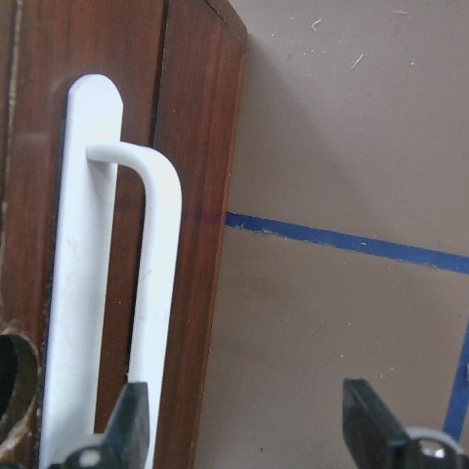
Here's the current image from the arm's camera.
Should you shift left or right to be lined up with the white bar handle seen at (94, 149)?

left

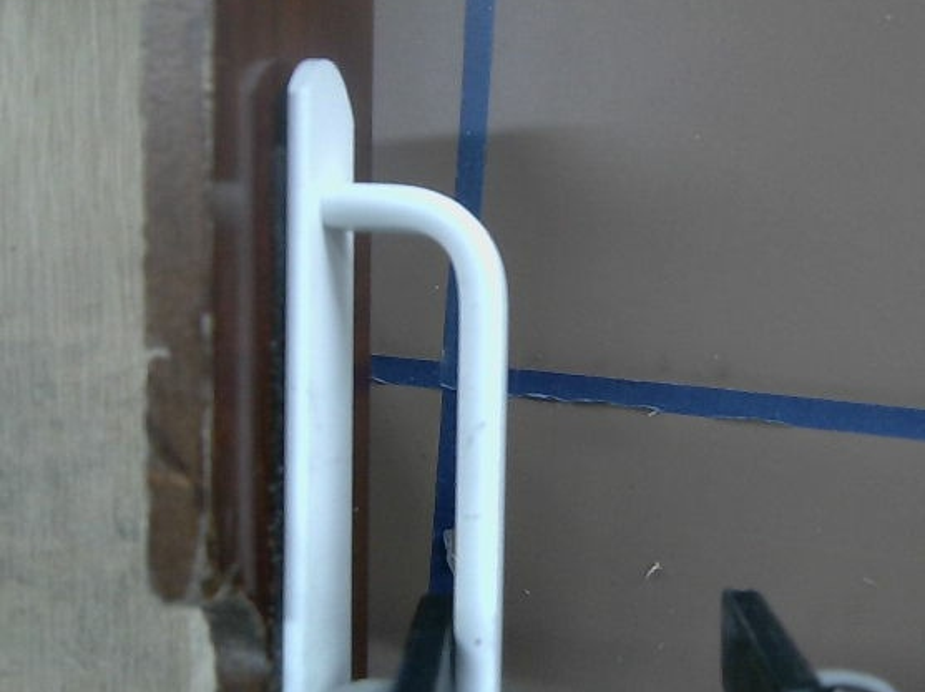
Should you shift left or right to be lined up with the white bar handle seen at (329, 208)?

left

